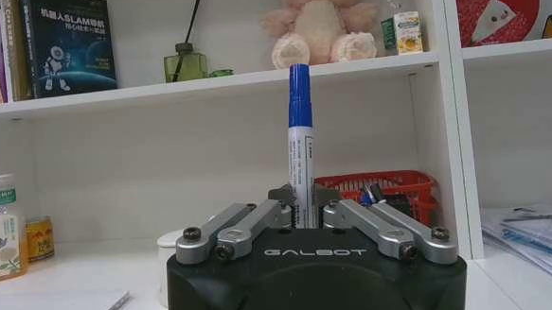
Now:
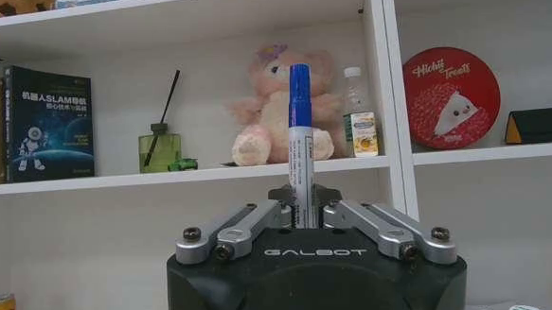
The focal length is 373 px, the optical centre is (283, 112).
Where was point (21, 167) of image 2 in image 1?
[47, 86]
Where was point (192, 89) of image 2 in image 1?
[216, 8]
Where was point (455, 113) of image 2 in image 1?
[493, 19]
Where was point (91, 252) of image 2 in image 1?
[120, 177]
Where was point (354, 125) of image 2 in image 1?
[398, 25]
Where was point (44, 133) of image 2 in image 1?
[66, 54]
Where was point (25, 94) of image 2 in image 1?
[43, 11]
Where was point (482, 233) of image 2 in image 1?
[513, 141]
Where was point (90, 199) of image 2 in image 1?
[115, 125]
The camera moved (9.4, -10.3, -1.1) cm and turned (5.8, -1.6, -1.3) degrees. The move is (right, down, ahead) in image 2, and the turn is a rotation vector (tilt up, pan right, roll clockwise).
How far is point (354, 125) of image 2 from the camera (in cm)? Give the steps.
In image 1: (398, 25)
Lens distortion: small
Corrected for the turn = (398, 25) rotated by (-5.8, 1.6, 1.3) degrees = (409, 66)
Shift in y = 66 - 125 = -59 px
Pixels from centre = 66 - 112 = -46 px
Depth = (focal length * move down - pixels from centre * move ahead) / shift = (373 * (-10.3) - (-46) * (-1.1)) / (-59) = (-3841.9 - 50.6) / (-59) = -3892.5 / (-59) = 66.0 cm
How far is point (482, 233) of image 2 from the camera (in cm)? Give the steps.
In image 1: (513, 141)
Lens distortion: small
Corrected for the turn = (513, 141) rotated by (-5.8, 1.6, 1.3) degrees = (530, 186)
Shift in x = 530 - 482 = 48 px
Pixels from centre = 530 - 283 = 247 px
Depth = (focal length * move right - pixels from centre * move ahead) / shift = (373 * 9.4 - 247 * (-1.1)) / 48 = (3506.2 - (-271.7)) / 48 = 3777.9 / 48 = 78.7 cm
